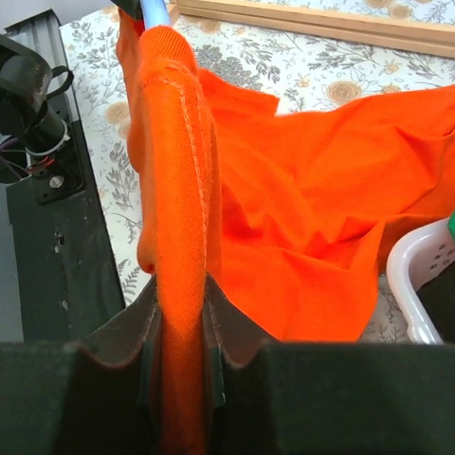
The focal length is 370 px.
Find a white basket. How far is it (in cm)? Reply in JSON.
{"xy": [427, 250], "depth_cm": 26.8}
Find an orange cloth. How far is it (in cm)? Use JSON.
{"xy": [300, 201], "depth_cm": 36.5}
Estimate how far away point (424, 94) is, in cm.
39.4
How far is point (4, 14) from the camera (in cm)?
65.5
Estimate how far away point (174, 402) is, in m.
0.097
